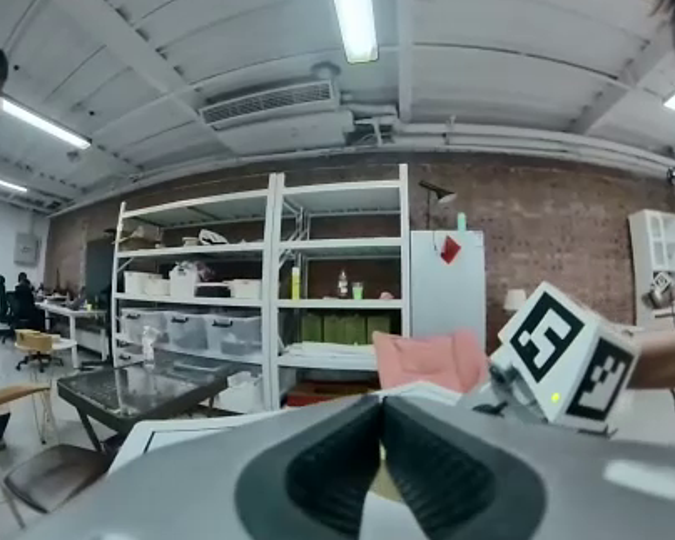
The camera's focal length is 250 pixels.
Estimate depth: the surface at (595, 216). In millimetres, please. 1849
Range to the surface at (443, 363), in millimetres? 1319
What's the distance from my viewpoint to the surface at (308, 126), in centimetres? 218.6
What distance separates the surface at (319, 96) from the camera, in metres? 1.879
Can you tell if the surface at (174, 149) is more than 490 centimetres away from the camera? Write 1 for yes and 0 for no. 0
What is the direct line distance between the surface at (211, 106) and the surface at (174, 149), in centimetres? 147.2
